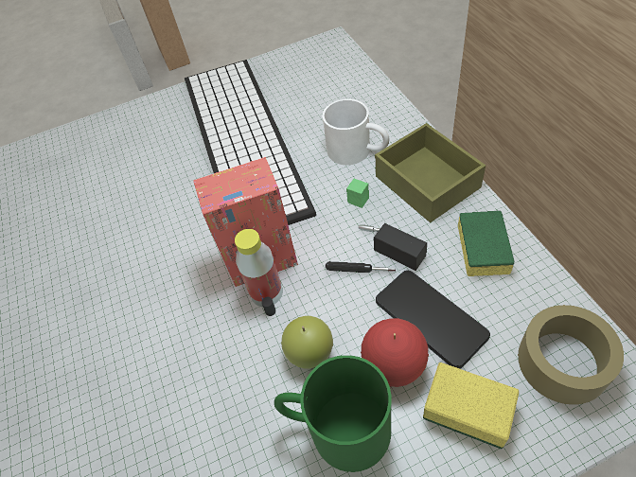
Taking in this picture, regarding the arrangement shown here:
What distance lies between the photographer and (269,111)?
3.111 ft

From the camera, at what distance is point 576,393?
57.1cm

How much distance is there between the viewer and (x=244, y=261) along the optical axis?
64.5 cm

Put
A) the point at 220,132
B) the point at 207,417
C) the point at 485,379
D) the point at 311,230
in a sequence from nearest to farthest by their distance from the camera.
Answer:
the point at 485,379, the point at 207,417, the point at 311,230, the point at 220,132

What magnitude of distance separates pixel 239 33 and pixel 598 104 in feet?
6.317

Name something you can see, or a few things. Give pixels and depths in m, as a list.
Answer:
- block (358, 193): 0.782 m
- bottle (257, 267): 0.648 m
- sponge (485, 243): 0.707 m
- mug (344, 412): 0.618 m

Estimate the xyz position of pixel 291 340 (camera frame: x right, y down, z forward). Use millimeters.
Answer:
(-32, 122, 626)

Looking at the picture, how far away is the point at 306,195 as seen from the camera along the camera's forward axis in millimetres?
816

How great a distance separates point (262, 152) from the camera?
880 millimetres

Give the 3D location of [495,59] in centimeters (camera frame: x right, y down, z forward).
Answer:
(41.3, -41.7, 121.5)

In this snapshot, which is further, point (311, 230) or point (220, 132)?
point (220, 132)

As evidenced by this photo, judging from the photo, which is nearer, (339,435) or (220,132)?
(339,435)

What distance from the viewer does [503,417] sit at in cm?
56.2

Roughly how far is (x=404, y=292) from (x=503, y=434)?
0.216 meters

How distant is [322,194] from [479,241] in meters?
0.256

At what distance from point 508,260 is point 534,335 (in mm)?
118

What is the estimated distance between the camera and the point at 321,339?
2.049ft

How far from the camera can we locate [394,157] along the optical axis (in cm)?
83.2
